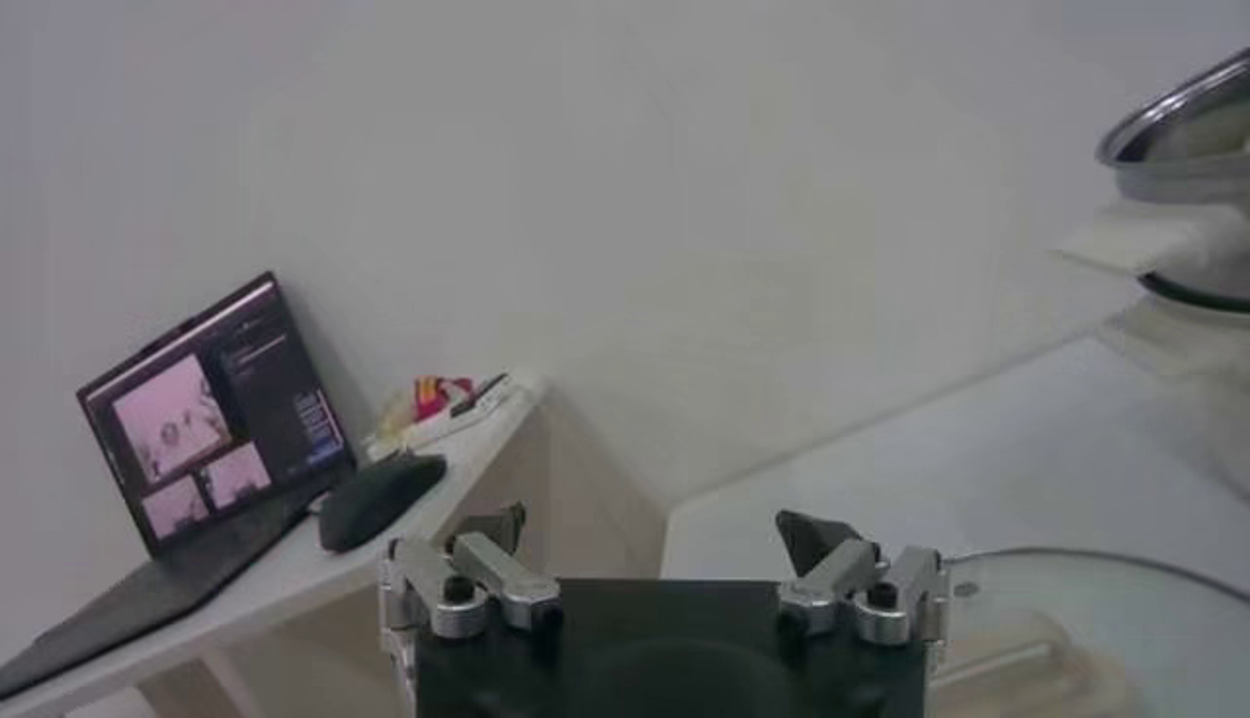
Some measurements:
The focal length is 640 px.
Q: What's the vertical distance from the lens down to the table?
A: It's 32.9 centimeters up.
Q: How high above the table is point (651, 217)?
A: It's 29.4 centimeters up.
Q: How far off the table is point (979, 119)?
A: It's 23.0 centimeters up.
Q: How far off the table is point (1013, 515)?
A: It's 0.0 centimeters up.
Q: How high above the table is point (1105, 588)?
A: It's 0.0 centimeters up.
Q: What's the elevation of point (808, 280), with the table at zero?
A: It's 16.4 centimeters up.
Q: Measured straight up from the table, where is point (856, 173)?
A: Its height is 23.8 centimeters.
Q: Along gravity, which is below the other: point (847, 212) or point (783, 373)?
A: Point (783, 373) is lower.
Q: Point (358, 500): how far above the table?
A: Its height is 23.5 centimeters.
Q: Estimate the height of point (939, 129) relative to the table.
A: Its height is 23.8 centimeters.
